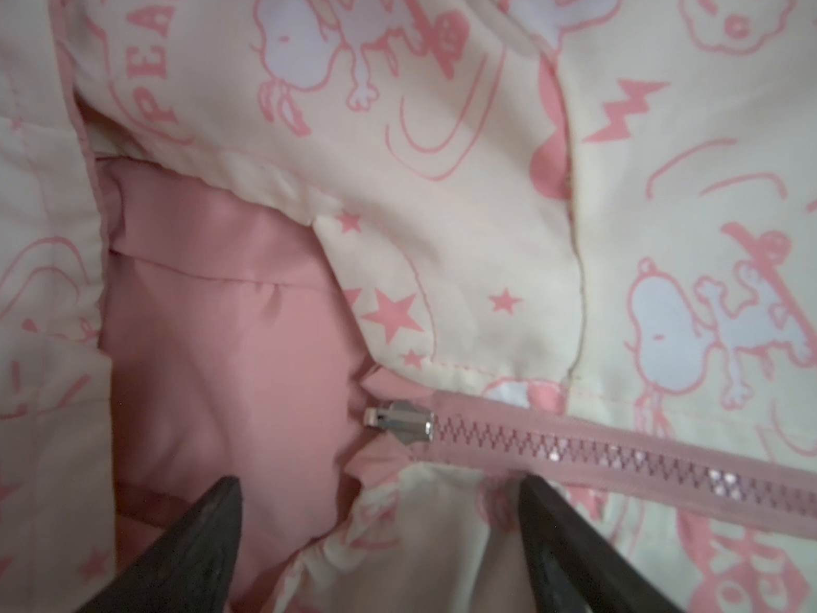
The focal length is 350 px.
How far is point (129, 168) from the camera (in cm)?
12.2
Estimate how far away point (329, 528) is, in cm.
10.5
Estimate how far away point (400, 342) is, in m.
0.096
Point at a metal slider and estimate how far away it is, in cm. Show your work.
Position in the image: (404, 423)
Edge pixels: (371, 407), (432, 435)
Span in the image = sqrt((432 - 371)^2 + (435 - 407)^2) = 67 px
Physical span: about 1.8 cm
Depth = focal length * physical span / span in the image = 350 * 1.8 / 67 = 9.4 cm
